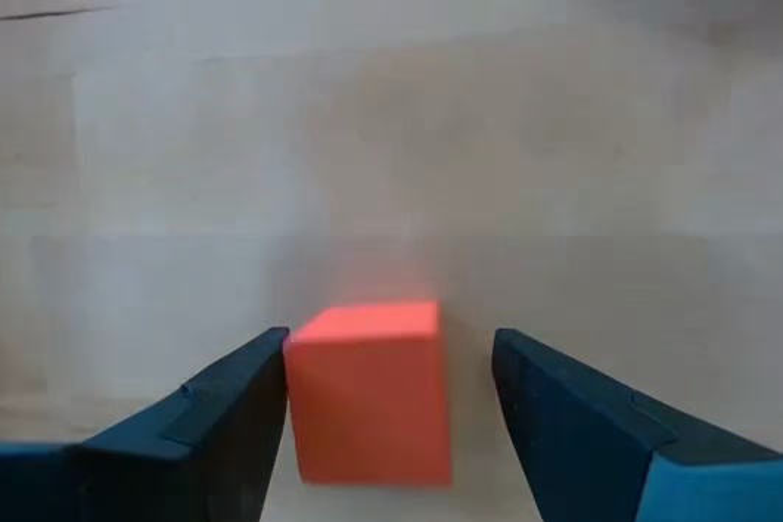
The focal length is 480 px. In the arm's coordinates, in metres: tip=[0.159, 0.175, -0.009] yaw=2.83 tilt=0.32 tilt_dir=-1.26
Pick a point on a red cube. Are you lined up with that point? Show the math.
Red cube: pixel (369, 391)
Going straight down, the gripper lands at: (401, 352)
Offset right in the image ~ -0.004 m
Offset up in the image ~ -0.002 m
Image right, in the arm's axes = (cos(yaw), sin(yaw)) = (cos(2.83), sin(2.83)) = (-0.952, 0.307)
Image up, in the arm's axes = (-sin(yaw), cos(yaw)) = (-0.307, -0.952)
Move = offset right * image right + offset up * image up = -0.004 * (-0.952, 0.307) + (-0.002) * (-0.307, -0.952) = (0.004, 0.001) m
Target = tip + move = (0.159, 0.175) + (0.004, 0.001) = (0.163, 0.176) m
Distance to move = sqrt(0.004**2 + 0.001**2) = 0.004 m
Lined up (within 0.02 m)? 0.004 < 0.02, so yes
